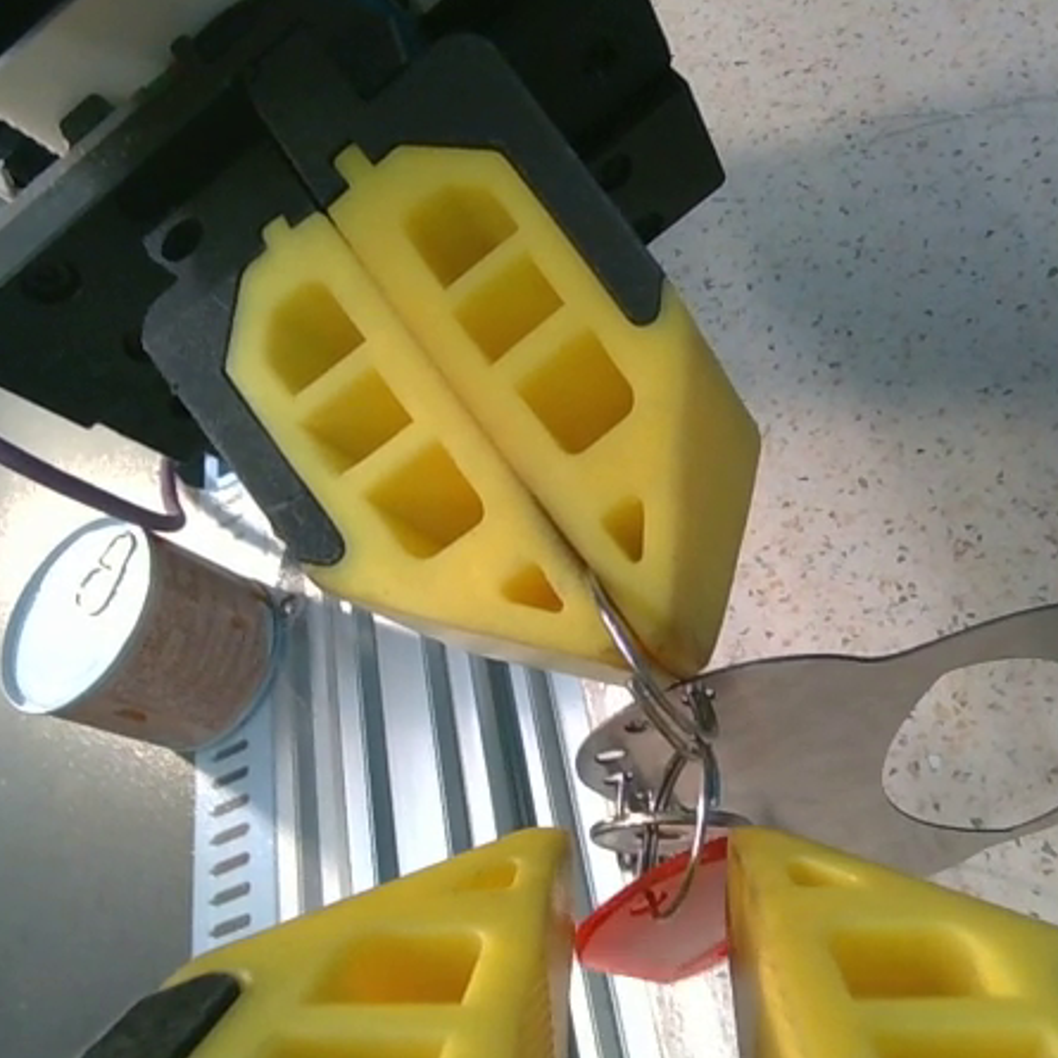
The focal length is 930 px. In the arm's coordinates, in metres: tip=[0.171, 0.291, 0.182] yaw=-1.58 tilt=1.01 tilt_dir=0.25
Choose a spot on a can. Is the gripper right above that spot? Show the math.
Can: pixel (139, 640)
Where the gripper would land: (916, 970)
Error right in the picture: about -0.232 m
Error up in the picture: about 0.104 m
Picture right, in the arm's axes = (cos(yaw), sin(yaw)) = (cos(-1.58), sin(-1.58)) = (-0.009, -1.000)
Picture up, in the arm's axes = (-sin(yaw), cos(yaw)) = (1.000, -0.009)
Move = error right * picture right + error up * picture up = -0.232 * (-0.009, -1.000) + 0.104 * (1.000, -0.009) = (0.106, 0.231) m
New position = tip + move = (0.171, 0.291) + (0.106, 0.231) = (0.277, 0.522) m
Distance to move = sqrt(0.106^2 + 0.231^2) = 0.254 m
Lined up (within 0.02 m)? 0.254 >= 0.02, so no
